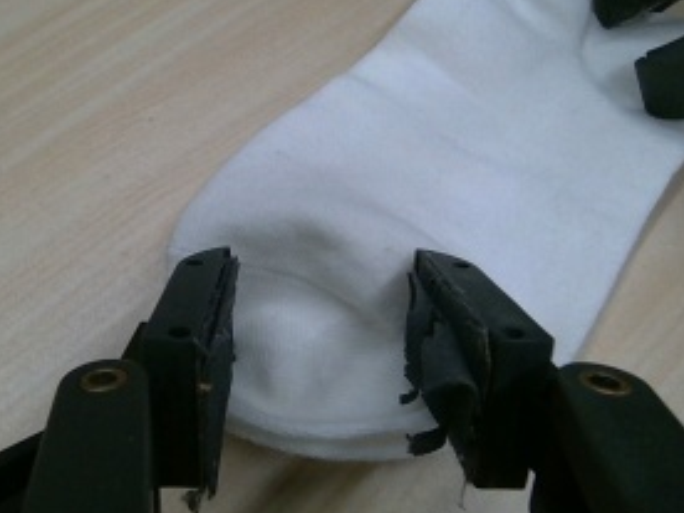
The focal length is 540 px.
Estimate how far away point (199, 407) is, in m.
0.070
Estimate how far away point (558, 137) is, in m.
0.138
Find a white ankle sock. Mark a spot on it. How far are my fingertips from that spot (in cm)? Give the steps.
Where the fingertips would meet: pixel (326, 298), depth ~ 11.2 cm
White ankle sock: pixel (479, 149), depth ~ 13.3 cm
Ahead = object depth - fingertip depth = 13.3 - 11.2 = 2.1 cm
Right of the fingertips ~ 4.0 cm
Down from the fingertips ~ -3.6 cm
Straight-line distance = sqrt(ahead**2 + right**2 + down**2) = sqrt(2.1**2 + 4.0**2 + (-3.6)**2) = 5.8 cm
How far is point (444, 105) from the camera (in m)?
0.141
